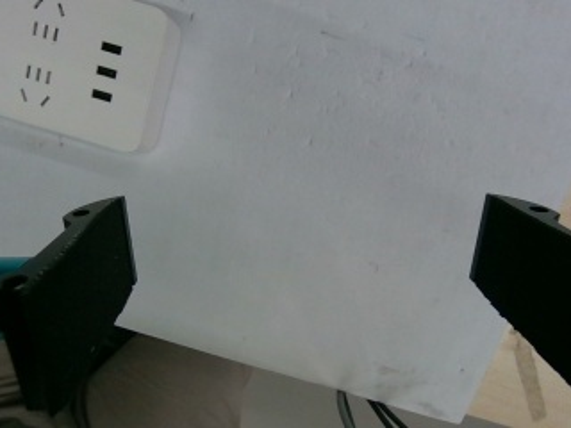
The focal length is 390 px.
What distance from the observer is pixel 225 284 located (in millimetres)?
277

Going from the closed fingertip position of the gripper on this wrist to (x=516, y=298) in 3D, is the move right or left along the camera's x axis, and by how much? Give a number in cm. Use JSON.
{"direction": "right", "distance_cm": 5.0}

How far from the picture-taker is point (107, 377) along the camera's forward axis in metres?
0.456

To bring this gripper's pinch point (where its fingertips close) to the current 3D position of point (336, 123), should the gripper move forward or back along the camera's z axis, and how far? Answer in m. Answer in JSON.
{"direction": "forward", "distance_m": 0.144}

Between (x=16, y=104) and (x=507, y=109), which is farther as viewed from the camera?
(x=507, y=109)

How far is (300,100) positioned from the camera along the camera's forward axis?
255 millimetres

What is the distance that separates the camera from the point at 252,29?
247 millimetres

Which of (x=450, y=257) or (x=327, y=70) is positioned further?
(x=450, y=257)

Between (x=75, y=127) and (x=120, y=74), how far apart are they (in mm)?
43

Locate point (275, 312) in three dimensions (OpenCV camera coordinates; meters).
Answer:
(-0.007, 0.072, 0.280)

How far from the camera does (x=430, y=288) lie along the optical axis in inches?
10.87

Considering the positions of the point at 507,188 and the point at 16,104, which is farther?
the point at 507,188

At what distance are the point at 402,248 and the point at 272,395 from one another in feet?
1.652

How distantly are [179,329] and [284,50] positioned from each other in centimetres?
20.8

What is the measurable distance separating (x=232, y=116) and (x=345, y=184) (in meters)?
0.088

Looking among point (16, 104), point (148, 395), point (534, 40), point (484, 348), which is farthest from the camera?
point (148, 395)

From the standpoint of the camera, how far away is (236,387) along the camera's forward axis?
17.60 inches

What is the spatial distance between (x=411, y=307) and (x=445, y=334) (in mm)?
32

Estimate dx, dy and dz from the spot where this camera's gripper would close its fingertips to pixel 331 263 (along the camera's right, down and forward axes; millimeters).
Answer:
(29, 28, 161)

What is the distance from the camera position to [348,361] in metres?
0.286

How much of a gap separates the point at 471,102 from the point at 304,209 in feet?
0.418

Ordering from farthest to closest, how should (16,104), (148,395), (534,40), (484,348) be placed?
(148,395)
(484,348)
(534,40)
(16,104)

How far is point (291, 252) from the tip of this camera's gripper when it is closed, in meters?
0.161

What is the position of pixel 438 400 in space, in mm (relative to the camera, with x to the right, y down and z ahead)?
(112, 137, 290)

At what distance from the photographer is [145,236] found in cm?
27.1

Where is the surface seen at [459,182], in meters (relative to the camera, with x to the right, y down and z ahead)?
(0.115, -0.021, 0.264)

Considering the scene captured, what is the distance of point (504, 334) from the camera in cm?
29.2
